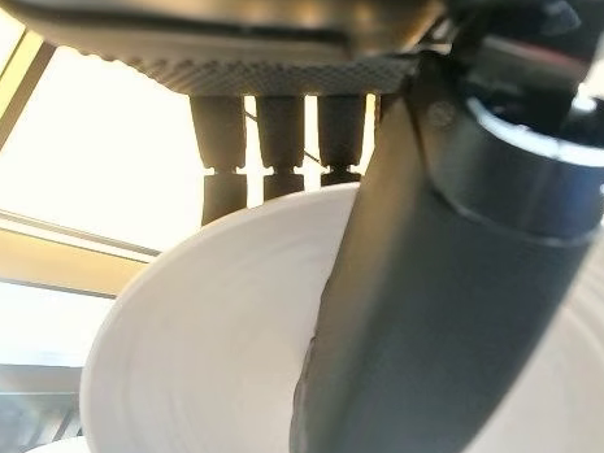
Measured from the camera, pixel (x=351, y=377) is 0.071 metres away.
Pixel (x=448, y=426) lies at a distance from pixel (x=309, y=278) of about 0.052 metres.
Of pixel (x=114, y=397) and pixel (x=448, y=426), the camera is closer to pixel (x=448, y=426).
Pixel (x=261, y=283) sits 0.114 metres from the camera.
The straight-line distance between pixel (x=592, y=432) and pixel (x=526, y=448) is 0.021 metres.
